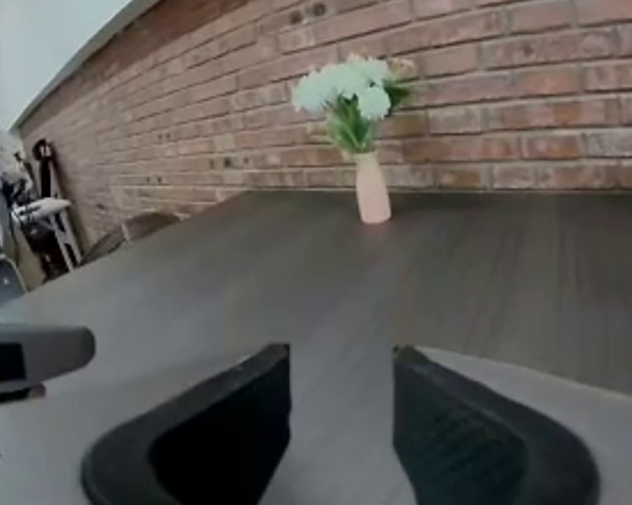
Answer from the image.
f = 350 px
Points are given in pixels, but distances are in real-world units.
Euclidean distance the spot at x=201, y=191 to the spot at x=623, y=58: 127.4 centimeters.
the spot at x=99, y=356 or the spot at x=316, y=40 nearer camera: The spot at x=99, y=356.
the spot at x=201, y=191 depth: 124.8 centimeters.
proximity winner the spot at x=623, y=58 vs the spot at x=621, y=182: The spot at x=623, y=58.
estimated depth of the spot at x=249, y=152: 100.0 centimeters.
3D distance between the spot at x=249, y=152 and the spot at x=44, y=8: 163.5 centimeters.
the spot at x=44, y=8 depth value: 131.7 centimeters.
